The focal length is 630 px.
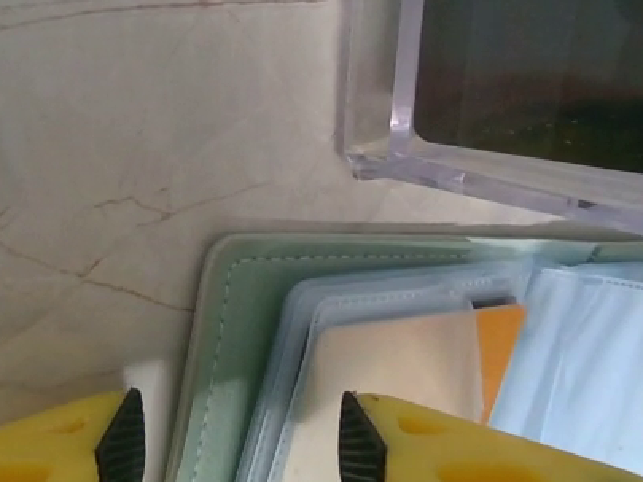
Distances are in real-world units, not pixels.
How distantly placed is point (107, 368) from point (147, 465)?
0.071 feet

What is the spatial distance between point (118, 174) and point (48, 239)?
0.040 feet

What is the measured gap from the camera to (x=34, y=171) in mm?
72

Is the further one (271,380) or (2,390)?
(271,380)

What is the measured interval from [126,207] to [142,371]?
0.027 meters

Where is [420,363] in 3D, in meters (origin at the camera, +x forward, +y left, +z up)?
(0.127, -0.019, -0.023)

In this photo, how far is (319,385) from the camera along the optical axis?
0.113 metres

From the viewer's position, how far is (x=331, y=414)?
4.66 inches

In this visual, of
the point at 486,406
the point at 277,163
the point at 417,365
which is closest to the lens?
the point at 277,163

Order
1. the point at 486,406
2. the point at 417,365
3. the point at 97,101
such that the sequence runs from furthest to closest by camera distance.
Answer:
the point at 486,406
the point at 417,365
the point at 97,101

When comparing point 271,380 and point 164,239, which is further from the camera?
point 271,380

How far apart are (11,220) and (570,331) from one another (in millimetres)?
131

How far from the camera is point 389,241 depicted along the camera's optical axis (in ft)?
0.383

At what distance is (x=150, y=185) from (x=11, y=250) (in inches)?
0.78

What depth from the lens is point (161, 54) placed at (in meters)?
0.077

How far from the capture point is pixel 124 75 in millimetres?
75

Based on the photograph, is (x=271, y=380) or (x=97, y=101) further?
(x=271, y=380)

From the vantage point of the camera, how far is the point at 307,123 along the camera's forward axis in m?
0.095

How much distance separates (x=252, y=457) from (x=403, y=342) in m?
0.035

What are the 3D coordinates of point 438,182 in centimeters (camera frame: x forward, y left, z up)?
(11.8, -2.1, 1.1)

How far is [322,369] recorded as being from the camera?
0.112 m

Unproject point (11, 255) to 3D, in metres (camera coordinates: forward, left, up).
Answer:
(0.074, 0.039, -0.002)

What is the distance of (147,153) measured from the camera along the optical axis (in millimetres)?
81
